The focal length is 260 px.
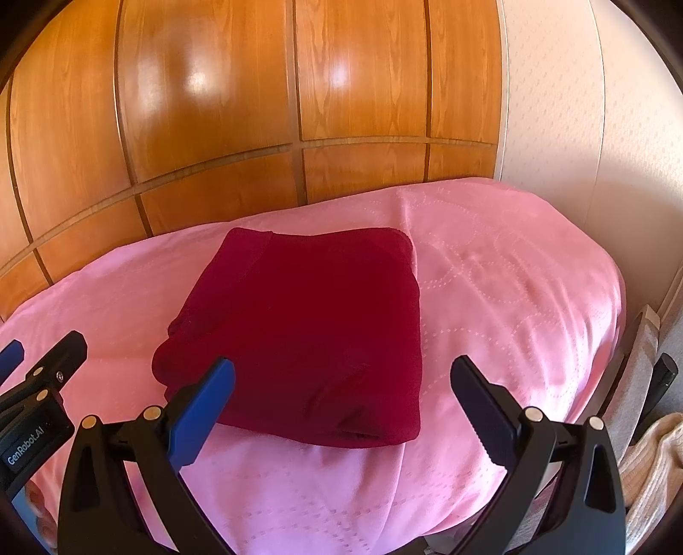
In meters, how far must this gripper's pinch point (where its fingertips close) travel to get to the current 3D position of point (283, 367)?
0.066

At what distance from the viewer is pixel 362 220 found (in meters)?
0.488

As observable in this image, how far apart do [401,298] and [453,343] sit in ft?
0.295

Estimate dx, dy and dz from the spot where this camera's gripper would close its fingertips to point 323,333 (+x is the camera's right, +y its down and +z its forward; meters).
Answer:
(-0.013, -0.002, 0.072)

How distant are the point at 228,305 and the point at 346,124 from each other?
0.523m

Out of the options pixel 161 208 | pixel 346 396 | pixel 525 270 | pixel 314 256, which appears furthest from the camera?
pixel 161 208

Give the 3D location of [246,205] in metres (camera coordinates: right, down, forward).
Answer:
(-0.217, -0.193, 0.573)

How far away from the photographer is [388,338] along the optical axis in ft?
0.659

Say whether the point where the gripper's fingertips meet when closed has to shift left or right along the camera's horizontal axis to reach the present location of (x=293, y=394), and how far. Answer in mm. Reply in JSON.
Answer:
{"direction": "left", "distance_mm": 33}

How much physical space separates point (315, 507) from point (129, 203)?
655 millimetres

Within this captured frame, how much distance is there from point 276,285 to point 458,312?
21.5cm

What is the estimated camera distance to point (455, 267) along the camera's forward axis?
0.369m

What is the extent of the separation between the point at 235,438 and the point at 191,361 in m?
0.077

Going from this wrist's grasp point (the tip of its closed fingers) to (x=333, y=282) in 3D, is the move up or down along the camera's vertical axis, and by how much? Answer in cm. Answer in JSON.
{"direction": "up", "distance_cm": 4.2}

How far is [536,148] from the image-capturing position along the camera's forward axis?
23.36 inches

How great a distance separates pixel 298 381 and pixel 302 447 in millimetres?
66

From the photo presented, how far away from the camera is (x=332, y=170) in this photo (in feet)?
1.968

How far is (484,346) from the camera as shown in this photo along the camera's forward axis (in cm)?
26.0

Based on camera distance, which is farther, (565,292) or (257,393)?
(565,292)

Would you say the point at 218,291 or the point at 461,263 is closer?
the point at 218,291

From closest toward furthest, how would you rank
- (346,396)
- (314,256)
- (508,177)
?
1. (346,396)
2. (314,256)
3. (508,177)

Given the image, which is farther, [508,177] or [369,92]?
[508,177]

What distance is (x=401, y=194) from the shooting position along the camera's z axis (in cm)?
56.9

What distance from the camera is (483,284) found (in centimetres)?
34.0

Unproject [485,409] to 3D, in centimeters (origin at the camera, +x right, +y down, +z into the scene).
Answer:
(5.1, 4.2, 7.5)

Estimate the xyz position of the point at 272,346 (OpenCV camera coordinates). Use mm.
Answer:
(-49, 43, 188)

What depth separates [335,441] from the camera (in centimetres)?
16.9
